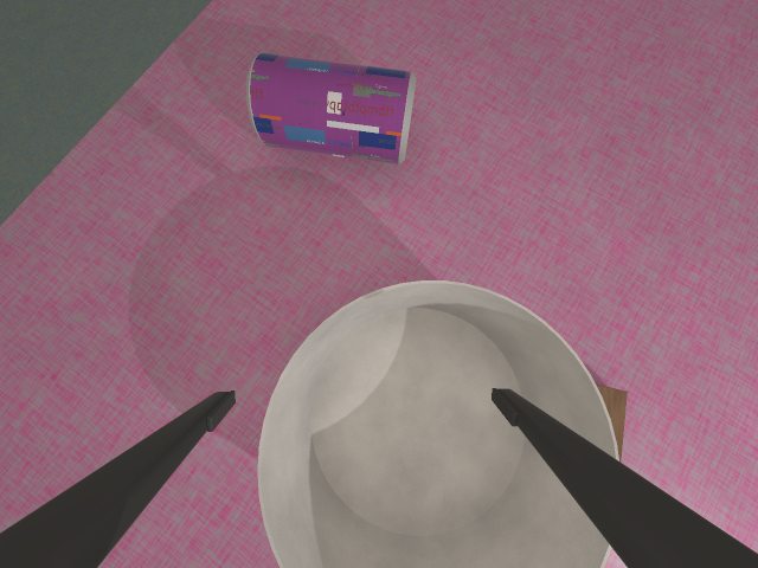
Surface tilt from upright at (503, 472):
90 degrees
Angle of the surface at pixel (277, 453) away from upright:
2 degrees
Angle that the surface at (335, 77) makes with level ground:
2 degrees
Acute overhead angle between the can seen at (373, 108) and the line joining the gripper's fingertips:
8 degrees
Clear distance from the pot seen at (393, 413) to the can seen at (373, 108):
11.2 cm
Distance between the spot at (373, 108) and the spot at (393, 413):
22.6 cm
